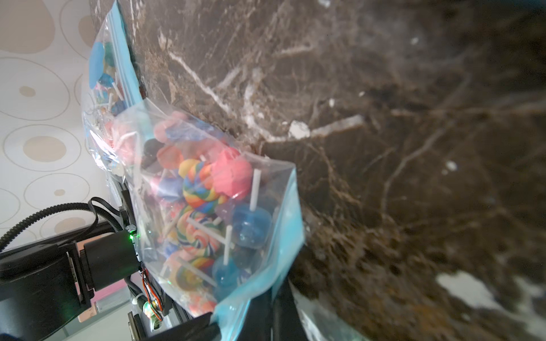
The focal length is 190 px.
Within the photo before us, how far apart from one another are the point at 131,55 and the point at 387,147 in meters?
0.252

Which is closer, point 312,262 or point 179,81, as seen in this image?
point 312,262

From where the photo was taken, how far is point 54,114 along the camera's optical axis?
0.380 meters

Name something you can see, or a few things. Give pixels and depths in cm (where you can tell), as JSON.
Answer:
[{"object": "blue strip", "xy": [291, 224]}, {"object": "bag", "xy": [206, 206], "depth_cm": 10.0}]

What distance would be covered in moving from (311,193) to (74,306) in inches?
13.05

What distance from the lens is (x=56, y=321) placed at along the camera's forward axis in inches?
8.34

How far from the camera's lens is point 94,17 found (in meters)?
0.284

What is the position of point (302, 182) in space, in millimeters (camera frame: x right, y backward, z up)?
(13, -78, -5)

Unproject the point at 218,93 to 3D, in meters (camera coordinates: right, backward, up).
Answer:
(-0.029, -0.106, 0.039)

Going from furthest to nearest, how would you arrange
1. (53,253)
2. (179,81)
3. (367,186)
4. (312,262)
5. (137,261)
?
(137,261) > (53,253) > (179,81) > (312,262) > (367,186)

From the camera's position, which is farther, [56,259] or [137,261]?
[137,261]

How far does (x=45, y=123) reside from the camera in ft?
1.236

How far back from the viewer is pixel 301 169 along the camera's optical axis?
7.7cm

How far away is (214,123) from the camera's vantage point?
114 mm

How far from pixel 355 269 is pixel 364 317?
17mm

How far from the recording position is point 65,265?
0.753 feet

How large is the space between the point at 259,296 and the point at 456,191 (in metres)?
0.070

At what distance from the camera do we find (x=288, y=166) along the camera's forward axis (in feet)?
0.264
